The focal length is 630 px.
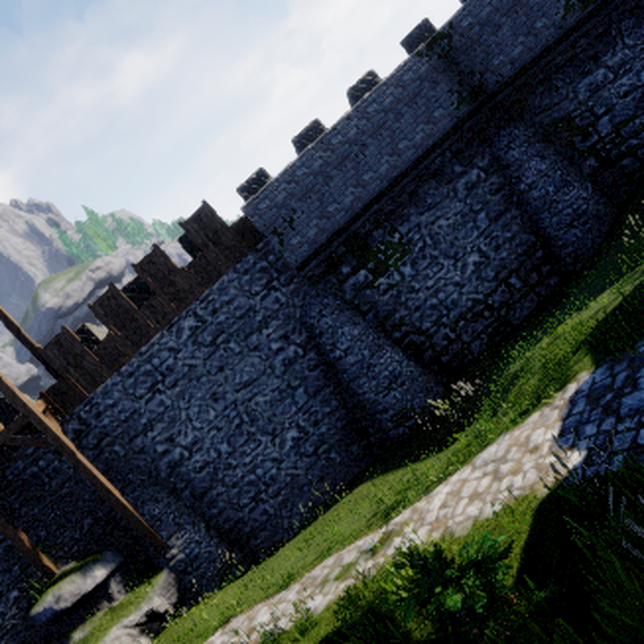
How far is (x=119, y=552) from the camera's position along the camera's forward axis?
20478 mm

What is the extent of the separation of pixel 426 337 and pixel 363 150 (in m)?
6.51

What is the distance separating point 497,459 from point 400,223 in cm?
1132

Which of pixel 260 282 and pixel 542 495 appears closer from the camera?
pixel 542 495

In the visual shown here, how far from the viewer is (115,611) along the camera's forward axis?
754 inches

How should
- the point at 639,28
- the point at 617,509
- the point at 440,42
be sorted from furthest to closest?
1. the point at 440,42
2. the point at 639,28
3. the point at 617,509

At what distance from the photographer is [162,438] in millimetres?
20791

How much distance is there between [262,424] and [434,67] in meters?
12.8

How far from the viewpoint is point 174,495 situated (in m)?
20.9

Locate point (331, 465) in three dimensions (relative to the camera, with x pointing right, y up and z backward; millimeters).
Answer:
(341, -4743, -21425)

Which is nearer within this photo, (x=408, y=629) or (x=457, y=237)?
(x=408, y=629)

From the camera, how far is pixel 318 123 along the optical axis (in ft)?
78.1

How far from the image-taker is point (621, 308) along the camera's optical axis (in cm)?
1161

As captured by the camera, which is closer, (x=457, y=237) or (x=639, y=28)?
(x=639, y=28)

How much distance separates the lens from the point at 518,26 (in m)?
18.2

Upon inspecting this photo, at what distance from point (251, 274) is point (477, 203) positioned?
7.85 meters

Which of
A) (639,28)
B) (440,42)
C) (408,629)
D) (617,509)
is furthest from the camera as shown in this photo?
(440,42)

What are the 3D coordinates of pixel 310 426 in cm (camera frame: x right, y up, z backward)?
(-38, -340, -2120)

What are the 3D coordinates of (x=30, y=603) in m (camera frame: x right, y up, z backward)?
(-8.88, -8.52, -19.62)

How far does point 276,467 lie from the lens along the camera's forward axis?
21.3 metres

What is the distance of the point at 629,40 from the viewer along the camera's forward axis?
17.6 metres

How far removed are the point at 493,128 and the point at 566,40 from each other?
3452 millimetres

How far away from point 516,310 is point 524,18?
358 inches
